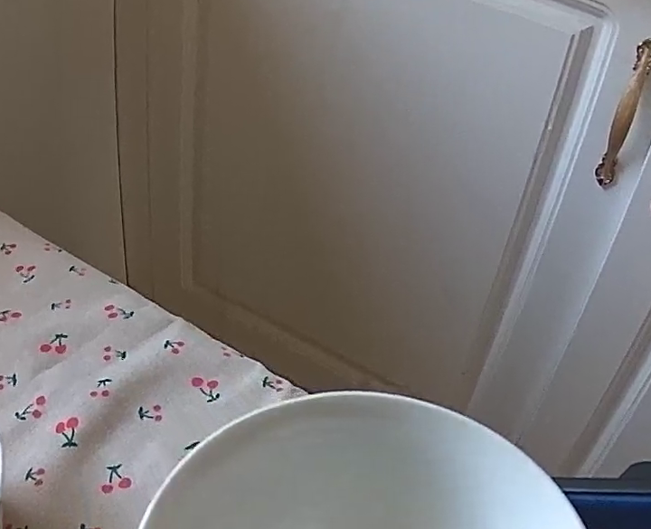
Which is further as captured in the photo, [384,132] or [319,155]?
[319,155]

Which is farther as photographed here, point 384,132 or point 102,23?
point 102,23

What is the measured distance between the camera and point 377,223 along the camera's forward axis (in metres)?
0.741

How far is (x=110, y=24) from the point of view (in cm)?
79.8

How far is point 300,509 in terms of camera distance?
151mm

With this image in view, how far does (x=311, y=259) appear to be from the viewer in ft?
2.687

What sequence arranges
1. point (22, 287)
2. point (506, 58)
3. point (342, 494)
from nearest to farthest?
point (342, 494), point (22, 287), point (506, 58)

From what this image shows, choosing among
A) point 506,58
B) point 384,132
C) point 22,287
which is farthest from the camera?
point 384,132

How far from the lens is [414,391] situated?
32.63 inches

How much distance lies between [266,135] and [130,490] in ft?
1.794

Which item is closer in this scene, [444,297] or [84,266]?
[84,266]

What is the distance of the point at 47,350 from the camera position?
0.342 meters

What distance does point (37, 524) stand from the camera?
0.260m

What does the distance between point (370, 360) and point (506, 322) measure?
0.209 metres

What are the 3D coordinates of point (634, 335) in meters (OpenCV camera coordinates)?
(0.302, 0.061, 0.610)

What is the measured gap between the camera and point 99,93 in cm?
83.3

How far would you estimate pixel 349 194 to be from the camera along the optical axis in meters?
0.746

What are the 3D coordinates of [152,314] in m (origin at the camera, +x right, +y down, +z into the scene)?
(-0.099, 0.027, 0.376)

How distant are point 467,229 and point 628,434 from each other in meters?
0.283

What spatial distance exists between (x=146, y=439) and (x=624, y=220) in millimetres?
461

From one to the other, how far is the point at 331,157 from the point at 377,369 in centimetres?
28.0

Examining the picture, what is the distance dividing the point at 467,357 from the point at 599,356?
16.3 centimetres

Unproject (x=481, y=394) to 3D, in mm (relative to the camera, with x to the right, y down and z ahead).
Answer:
(184, 150, 768)
